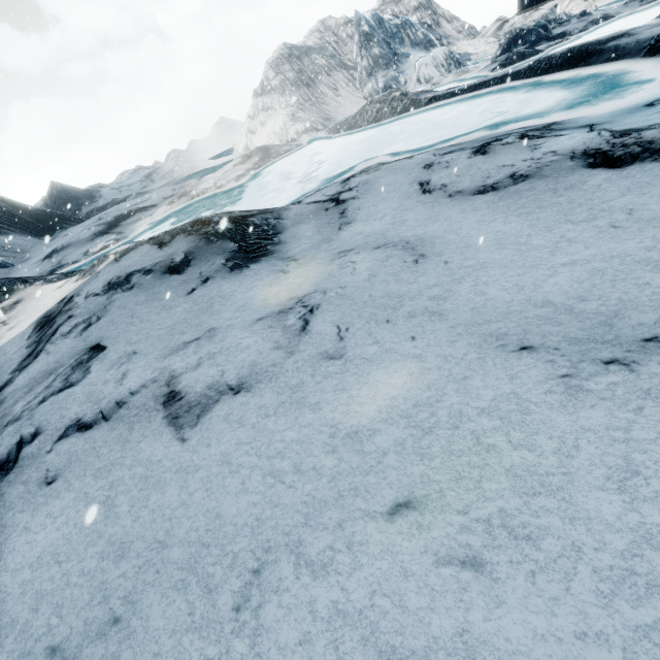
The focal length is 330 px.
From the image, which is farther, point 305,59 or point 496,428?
point 305,59

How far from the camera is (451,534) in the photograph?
5.19 ft

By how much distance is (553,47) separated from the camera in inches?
543

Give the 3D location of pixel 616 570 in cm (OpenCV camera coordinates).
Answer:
(112, 94, 129)

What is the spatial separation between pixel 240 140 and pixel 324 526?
101 ft

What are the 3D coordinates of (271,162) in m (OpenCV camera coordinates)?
(-2.98, -8.57, 16.88)

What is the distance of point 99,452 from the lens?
303 centimetres

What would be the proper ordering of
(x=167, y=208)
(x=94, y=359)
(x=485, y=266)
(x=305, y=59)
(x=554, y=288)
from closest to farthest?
1. (x=554, y=288)
2. (x=485, y=266)
3. (x=94, y=359)
4. (x=167, y=208)
5. (x=305, y=59)

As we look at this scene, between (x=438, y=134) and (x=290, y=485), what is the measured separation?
11258 millimetres

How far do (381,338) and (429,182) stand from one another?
383 cm

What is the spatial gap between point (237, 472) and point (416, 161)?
6679 mm

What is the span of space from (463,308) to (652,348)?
1.22 m

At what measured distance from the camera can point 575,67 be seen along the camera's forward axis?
9.24m

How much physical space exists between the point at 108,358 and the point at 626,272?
5.46 meters

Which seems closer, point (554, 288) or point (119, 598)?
point (119, 598)

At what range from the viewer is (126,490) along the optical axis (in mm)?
2607

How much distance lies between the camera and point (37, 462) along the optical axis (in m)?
3.17

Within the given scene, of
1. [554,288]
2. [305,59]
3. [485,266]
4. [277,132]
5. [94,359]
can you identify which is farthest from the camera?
[305,59]

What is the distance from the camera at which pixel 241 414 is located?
276 centimetres

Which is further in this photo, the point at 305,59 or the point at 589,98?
the point at 305,59

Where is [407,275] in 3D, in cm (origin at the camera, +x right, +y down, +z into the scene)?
(85, -59, 358)

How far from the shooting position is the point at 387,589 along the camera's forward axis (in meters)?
1.51

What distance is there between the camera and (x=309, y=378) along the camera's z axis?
2.80m
